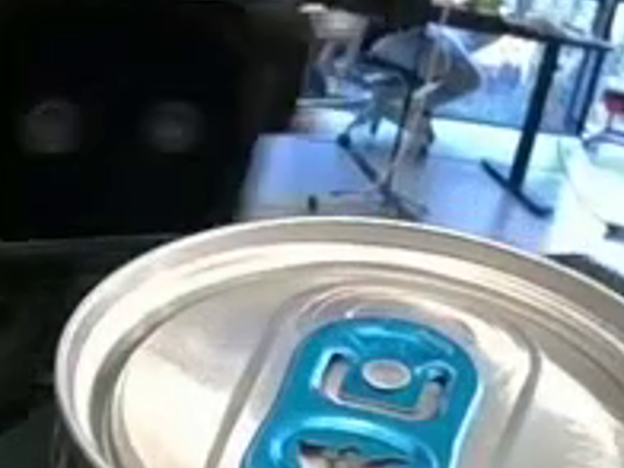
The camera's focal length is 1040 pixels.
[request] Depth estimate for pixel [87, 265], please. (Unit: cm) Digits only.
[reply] 15.8
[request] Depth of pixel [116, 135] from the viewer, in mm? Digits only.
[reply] 154
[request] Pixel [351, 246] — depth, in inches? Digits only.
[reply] 3.8
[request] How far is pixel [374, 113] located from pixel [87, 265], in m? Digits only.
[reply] 4.616
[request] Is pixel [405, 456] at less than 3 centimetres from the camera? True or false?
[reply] false
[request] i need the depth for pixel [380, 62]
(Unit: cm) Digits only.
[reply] 467.5
